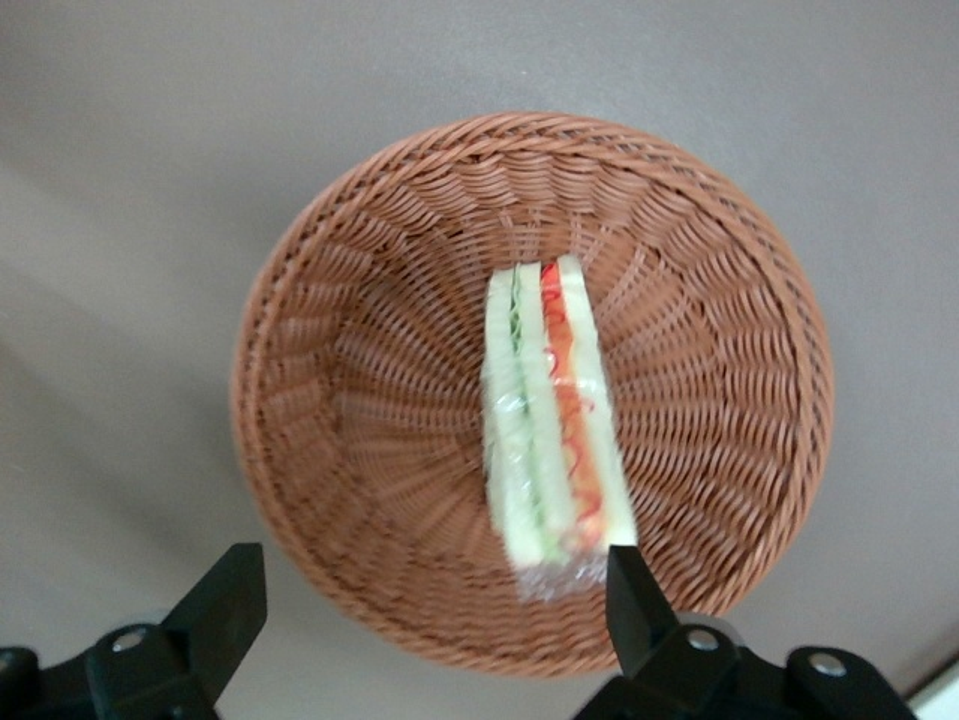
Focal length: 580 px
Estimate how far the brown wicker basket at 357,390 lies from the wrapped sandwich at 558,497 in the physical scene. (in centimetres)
Roughly 15.4 cm.

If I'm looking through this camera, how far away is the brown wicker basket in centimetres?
Roughly 33.2 cm.

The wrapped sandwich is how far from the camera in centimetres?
Roughly 22.1 cm.

